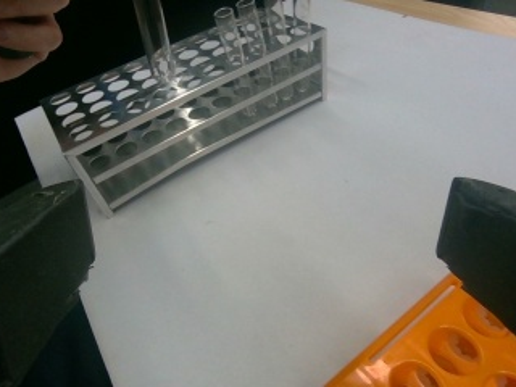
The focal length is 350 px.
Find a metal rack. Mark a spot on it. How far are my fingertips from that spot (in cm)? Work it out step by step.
Where the fingertips would meet: at (267, 220), depth ≈ 11.2 cm
Metal rack: at (136, 124), depth ≈ 26.6 cm
Ahead = object depth - fingertip depth = 26.6 - 11.2 = 15.4 cm
Right of the fingertips ≈ -8.7 cm
Down from the fingertips ≈ -6.1 cm
Total distance = √(ahead² + right² + down²) = √(15.4² + (-8.7)² + (-6.1)²) = 18.7 cm
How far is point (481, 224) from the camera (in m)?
0.074
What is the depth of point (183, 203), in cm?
29.1
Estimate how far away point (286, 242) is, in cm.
24.6
